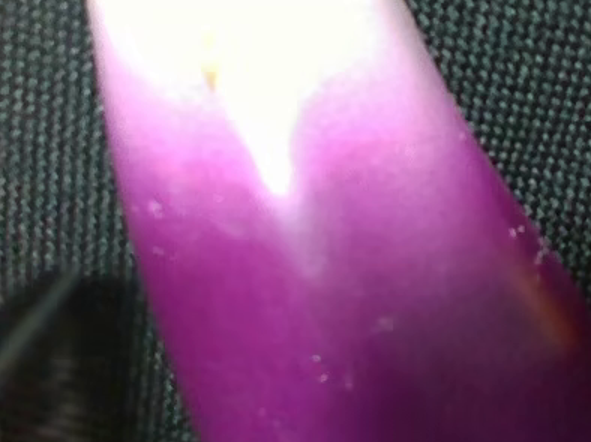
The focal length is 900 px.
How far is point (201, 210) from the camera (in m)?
0.09
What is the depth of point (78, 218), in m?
0.13
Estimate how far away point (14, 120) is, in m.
0.12
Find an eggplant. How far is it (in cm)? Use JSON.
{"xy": [317, 231], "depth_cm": 8.9}
